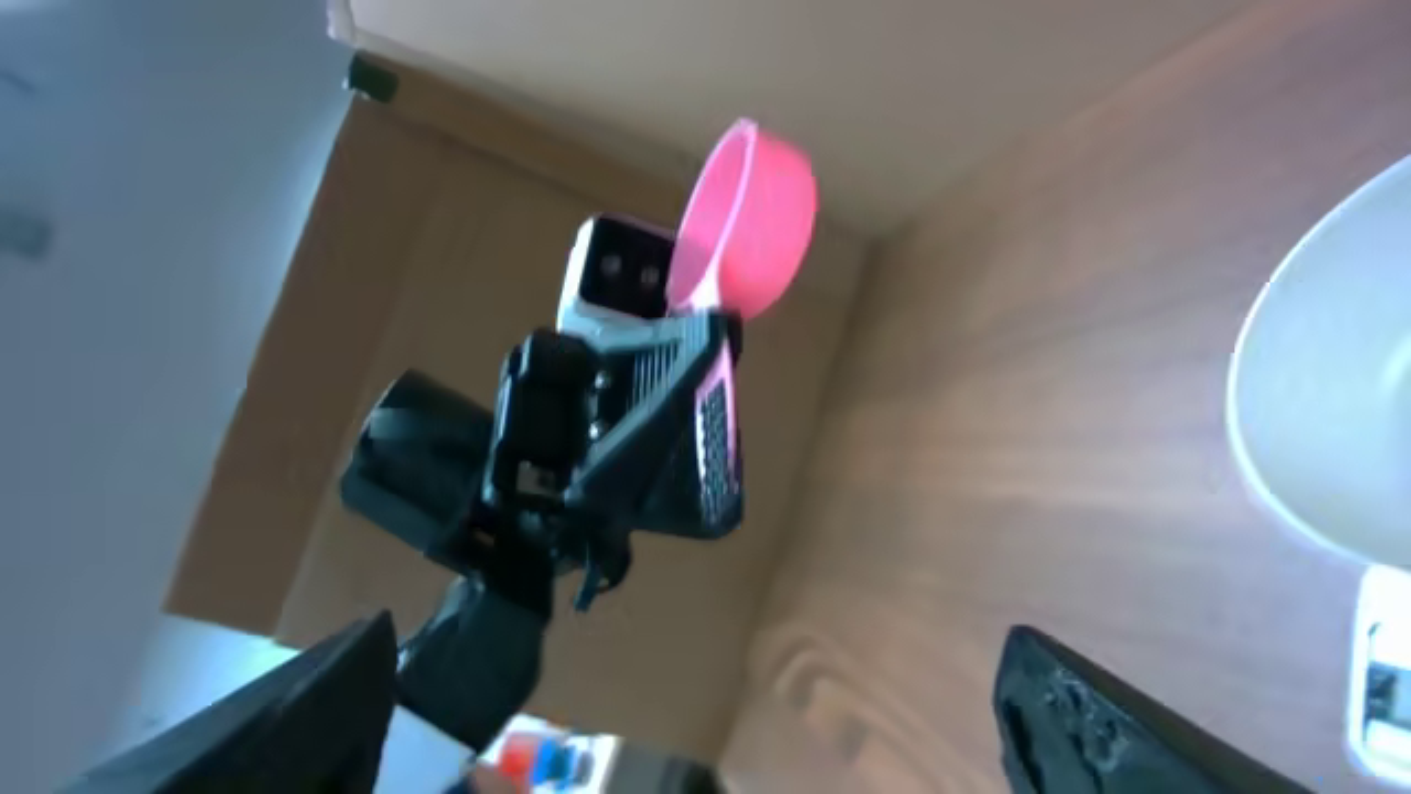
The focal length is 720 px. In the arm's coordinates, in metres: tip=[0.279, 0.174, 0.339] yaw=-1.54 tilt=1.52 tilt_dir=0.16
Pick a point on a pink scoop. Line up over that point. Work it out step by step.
Pink scoop: pixel (746, 221)
Going straight down, the gripper lands: right of the image
Gap right in the image ≈ 0.008 m (measured parallel to the ground, though from here the point appears left of the landing spot)
Gap up in the image ≈ 0.165 m
Image right, in the arm's axes = (cos(yaw), sin(yaw)) = (cos(-1.54), sin(-1.54)) = (0.031, -1.000)
Image up, in the arm's axes = (-sin(yaw), cos(yaw)) = (1.000, 0.031)
Move = gap right × image right + gap up × image up = 0.008 × (0.031, -1.000) + 0.165 × (1.000, 0.031) = (0.165, -0.003) m
New position = tip + move = (0.279, 0.174) + (0.165, -0.003) = (0.444, 0.171) m
Length of the move = √(0.165² + (-0.003)²) = 0.165 m
Lined up to begin with (within 0.02 m)? 0.165 ≥ 0.02, so no
